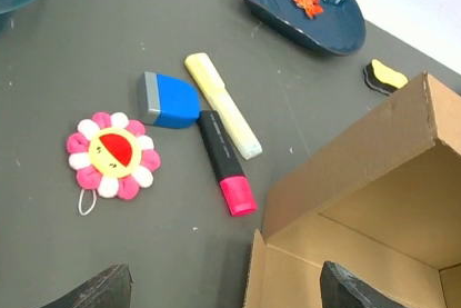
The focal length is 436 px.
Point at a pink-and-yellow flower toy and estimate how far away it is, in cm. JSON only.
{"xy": [113, 154], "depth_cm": 33.2}
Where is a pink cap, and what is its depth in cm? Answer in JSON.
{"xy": [238, 195], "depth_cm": 38.1}
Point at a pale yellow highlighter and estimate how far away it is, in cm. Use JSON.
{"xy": [224, 105], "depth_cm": 42.0}
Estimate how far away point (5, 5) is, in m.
0.271
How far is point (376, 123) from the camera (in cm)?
31.0
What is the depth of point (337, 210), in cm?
43.2
